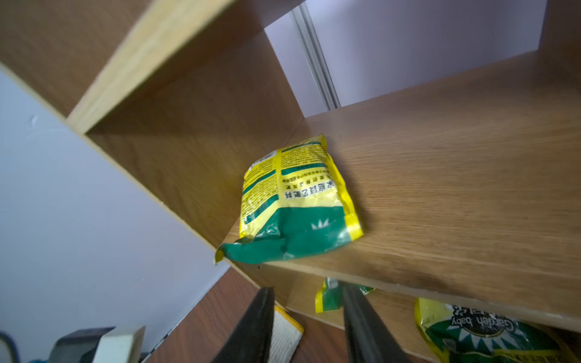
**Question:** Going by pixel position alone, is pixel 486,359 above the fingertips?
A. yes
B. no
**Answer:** B

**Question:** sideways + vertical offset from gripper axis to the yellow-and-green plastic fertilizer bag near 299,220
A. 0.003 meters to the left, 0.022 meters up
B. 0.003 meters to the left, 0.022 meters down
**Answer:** B

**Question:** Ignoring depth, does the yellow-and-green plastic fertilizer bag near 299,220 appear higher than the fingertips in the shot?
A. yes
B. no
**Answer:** A

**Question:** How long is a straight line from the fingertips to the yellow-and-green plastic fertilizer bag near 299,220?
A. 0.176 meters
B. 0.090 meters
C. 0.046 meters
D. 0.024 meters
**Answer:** B

